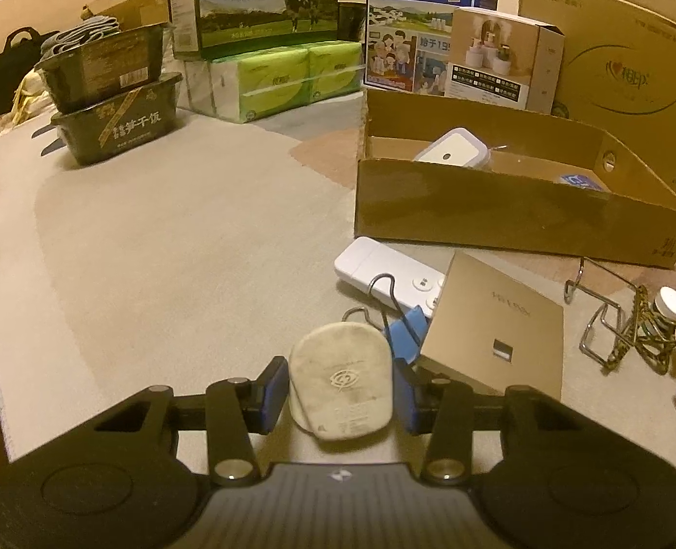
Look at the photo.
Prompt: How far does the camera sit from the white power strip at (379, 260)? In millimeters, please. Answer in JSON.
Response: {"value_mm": 224}

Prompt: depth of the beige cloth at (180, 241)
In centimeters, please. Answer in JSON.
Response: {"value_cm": 26.7}

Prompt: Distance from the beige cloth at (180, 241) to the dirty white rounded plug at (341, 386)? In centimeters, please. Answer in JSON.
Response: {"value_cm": 19.5}

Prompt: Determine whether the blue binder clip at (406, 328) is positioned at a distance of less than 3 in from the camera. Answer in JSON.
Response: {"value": false}

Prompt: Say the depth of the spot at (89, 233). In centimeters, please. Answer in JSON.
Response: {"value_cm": 27.7}

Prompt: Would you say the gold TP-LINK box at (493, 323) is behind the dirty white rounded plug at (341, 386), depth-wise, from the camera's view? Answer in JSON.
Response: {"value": true}

